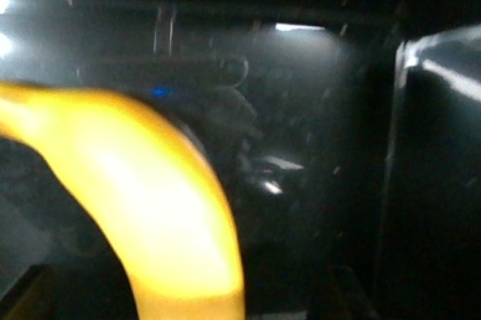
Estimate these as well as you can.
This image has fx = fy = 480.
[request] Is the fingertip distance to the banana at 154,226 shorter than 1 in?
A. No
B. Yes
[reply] A. No
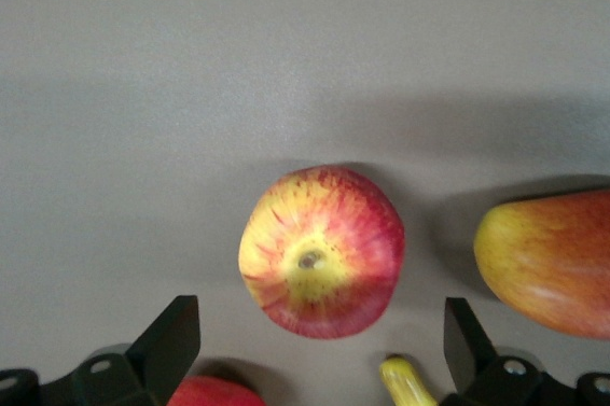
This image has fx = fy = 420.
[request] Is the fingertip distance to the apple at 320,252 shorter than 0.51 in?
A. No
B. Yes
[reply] A. No
